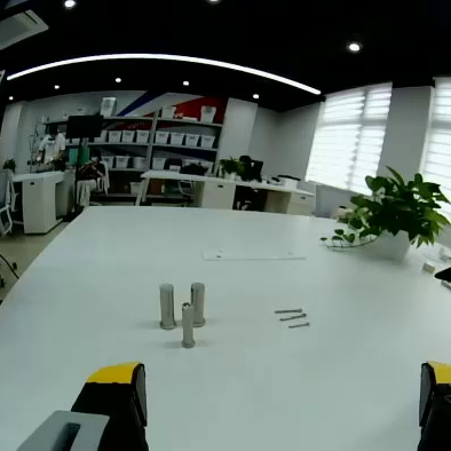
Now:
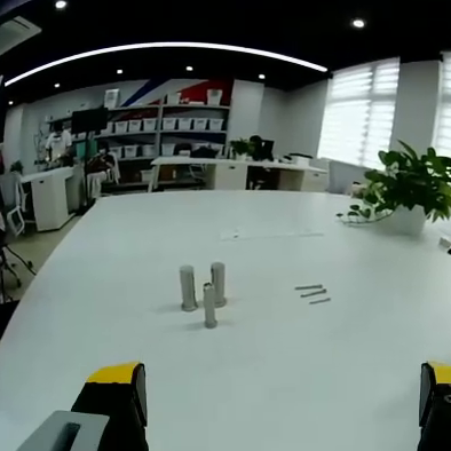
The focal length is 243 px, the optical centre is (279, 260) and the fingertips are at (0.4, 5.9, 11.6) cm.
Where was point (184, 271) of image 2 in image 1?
[164, 290]
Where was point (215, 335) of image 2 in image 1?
[194, 354]
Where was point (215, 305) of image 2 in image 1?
[193, 326]
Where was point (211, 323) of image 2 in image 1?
[188, 343]
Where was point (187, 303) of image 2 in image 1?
[165, 322]
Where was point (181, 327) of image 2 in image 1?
[159, 345]
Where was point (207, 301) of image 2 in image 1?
[185, 321]
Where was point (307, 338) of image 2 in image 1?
[285, 362]
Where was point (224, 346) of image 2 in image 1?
[204, 364]
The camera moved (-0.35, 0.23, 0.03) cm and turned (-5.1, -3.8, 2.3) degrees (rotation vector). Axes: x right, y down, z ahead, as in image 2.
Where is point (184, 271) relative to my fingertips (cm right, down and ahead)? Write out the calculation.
In image 1: (164, 290)
Lens distortion: too large to triangulate
Depth ~ 30.4 cm
Right of the camera ~ -12.5 cm
Down from the camera ~ 1.5 cm
Offset = (right, down, depth) - fingertips = (-12.5, 1.5, 30.4) - (0.4, 5.9, 11.6) = (-12.9, -4.4, 18.8) cm
Between the fingers? no
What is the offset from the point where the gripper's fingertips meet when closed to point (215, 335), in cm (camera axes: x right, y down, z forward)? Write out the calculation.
In image 1: (194, 354)
Lens distortion: too large to triangulate
Depth ~ 29.4 cm
Right of the camera ~ -8.2 cm
Down from the camera ~ 9.7 cm
Offset = (right, down, depth) - fingertips = (-8.2, 9.7, 29.4) - (0.4, 5.9, 11.6) = (-8.6, 3.8, 17.8) cm
Between the fingers? no
